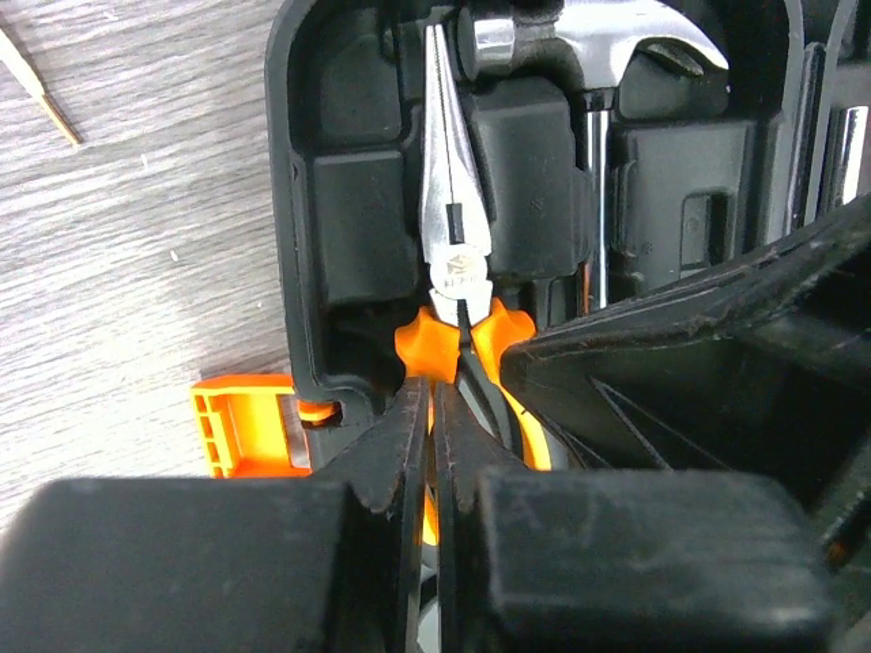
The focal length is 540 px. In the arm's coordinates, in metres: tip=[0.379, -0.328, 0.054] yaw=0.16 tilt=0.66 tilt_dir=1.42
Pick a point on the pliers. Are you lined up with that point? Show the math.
Pliers: at (464, 323)
Going straight down, the gripper lands at: (407, 356)
Error right in the image ≈ 0.010 m
Error up in the image ≈ 0.019 m
Image right, in the arm's axes = (cos(yaw), sin(yaw)) = (cos(0.16), sin(0.16)) = (0.987, 0.159)
Image up, in the arm's axes = (-sin(yaw), cos(yaw)) = (-0.159, 0.987)
Move = error right * image right + error up * image up = 0.010 * (0.987, 0.159) + 0.019 * (-0.159, 0.987) = (0.007, 0.020) m
New position = tip + move = (0.379, -0.328) + (0.007, 0.020) = (0.386, -0.308) m
Length of the move = sqrt(0.007^2 + 0.020^2) = 0.021 m
Lined up (within 0.02 m)? 0.021 >= 0.02, so no
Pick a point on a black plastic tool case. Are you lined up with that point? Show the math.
Black plastic tool case: at (717, 155)
Going straight down, the gripper lands at: (407, 356)
Error right in the image ≈ 0.086 m
Error up in the image ≈ 0.065 m
Image right, in the arm's axes = (cos(yaw), sin(yaw)) = (cos(0.16), sin(0.16)) = (0.987, 0.159)
Image up, in the arm's axes = (-sin(yaw), cos(yaw)) = (-0.159, 0.987)
Move = error right * image right + error up * image up = 0.086 * (0.987, 0.159) + 0.065 * (-0.159, 0.987) = (0.075, 0.078) m
New position = tip + move = (0.379, -0.328) + (0.075, 0.078) = (0.454, -0.250) m
Length of the move = sqrt(0.075^2 + 0.078^2) = 0.108 m
Lined up (within 0.02 m)? 0.108 >= 0.02, so no
